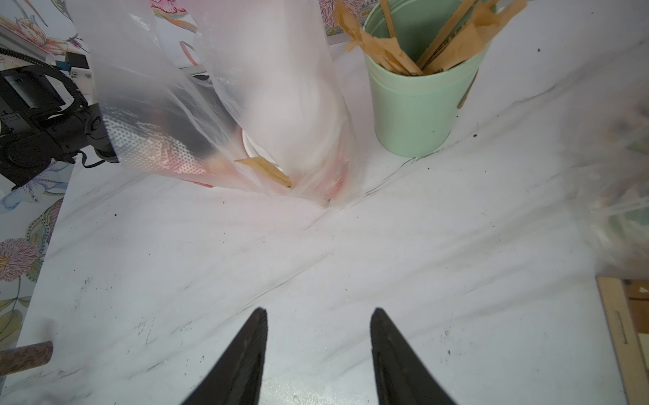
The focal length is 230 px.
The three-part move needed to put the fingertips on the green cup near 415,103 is 8.9cm right, 6.5cm up and 16.0cm forward.
